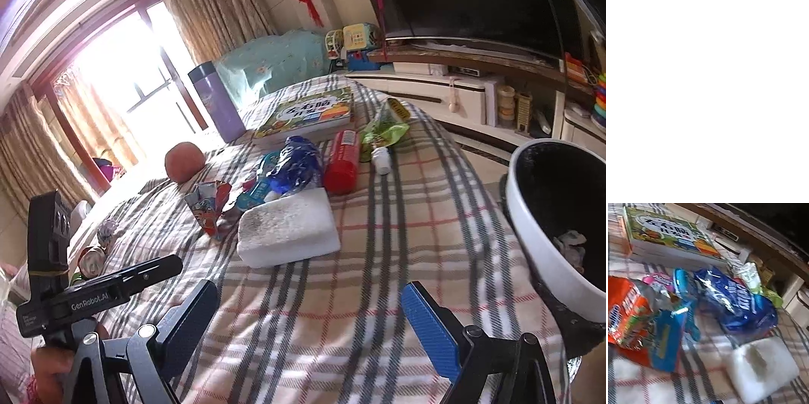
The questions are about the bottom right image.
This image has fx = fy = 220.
(1) Need the closer of the surface at (738, 388) and the orange wrapper seen at (625, 315) to the camera.
Solution: the orange wrapper seen at (625, 315)
(2) Who is nearer to the camera, the white foam block seen at (763, 370) or the blue wrapper seen at (737, 299)?
Solution: the white foam block
(3) Along the viewing direction, how far away is the surface at (784, 318)?
Solution: about 0.370 m
(4) Please compare the surface at (650, 395) and the surface at (759, 243) and say which is nearer to the camera.
Solution: the surface at (650, 395)
